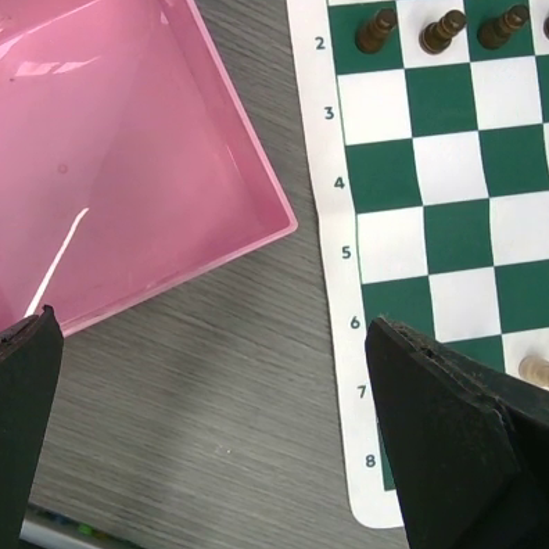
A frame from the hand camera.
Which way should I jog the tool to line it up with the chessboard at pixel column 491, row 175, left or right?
Right
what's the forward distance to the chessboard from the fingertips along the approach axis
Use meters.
0.139 m
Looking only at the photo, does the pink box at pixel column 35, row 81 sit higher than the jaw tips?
Yes
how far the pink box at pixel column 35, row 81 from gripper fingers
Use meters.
0.189 m
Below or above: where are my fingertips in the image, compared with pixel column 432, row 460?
Above
